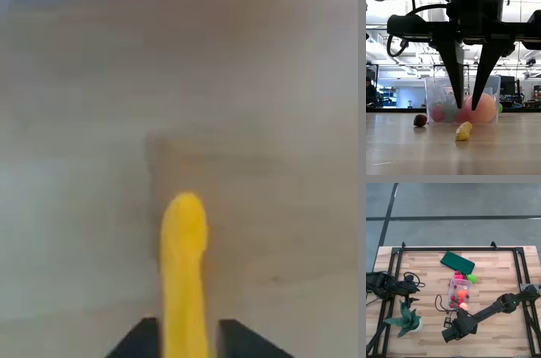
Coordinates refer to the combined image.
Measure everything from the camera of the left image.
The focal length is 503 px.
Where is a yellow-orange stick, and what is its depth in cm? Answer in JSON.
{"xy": [187, 306], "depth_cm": 13.3}
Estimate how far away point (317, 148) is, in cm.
12.9
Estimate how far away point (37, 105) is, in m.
0.13
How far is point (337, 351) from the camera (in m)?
0.14
